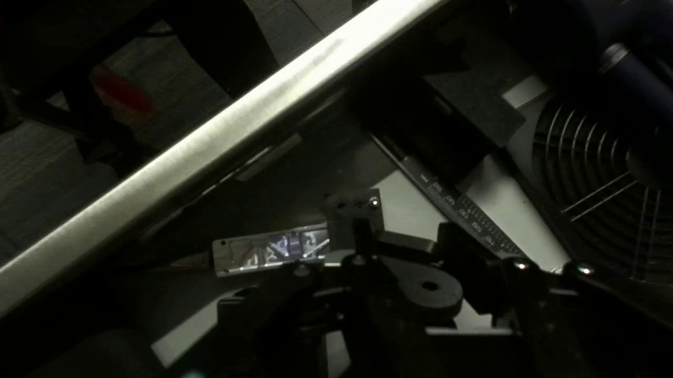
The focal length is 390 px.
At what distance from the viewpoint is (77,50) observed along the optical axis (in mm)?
223

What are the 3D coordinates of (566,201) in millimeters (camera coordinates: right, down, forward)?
(121, 6, 205)

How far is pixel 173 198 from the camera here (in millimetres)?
160

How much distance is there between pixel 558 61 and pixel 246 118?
164 mm

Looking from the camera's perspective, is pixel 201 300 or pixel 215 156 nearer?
pixel 215 156

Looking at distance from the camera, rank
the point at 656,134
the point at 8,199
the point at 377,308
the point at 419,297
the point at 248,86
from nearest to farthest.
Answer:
the point at 377,308, the point at 419,297, the point at 656,134, the point at 248,86, the point at 8,199

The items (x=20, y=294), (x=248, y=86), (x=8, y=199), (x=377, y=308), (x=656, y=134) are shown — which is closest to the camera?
(x=377, y=308)

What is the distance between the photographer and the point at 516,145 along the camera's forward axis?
20.9 centimetres

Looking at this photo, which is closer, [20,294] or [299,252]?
[20,294]

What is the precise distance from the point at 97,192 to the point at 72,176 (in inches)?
3.21

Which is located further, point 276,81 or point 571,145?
point 571,145

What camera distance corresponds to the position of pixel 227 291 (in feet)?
0.357

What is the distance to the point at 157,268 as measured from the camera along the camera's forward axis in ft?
0.712

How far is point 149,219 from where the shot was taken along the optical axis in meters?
0.161

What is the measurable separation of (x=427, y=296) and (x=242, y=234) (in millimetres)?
125

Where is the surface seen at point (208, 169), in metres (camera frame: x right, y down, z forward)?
(-0.053, -0.009, 0.159)

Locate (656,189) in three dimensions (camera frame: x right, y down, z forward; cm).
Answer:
(16.5, -0.1, 20.1)

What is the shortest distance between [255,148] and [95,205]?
0.223ft

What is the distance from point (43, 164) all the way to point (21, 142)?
10.7cm

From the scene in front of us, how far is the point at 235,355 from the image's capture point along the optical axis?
0.305 feet

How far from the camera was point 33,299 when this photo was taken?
0.162 metres

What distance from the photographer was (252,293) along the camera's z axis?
11.3cm
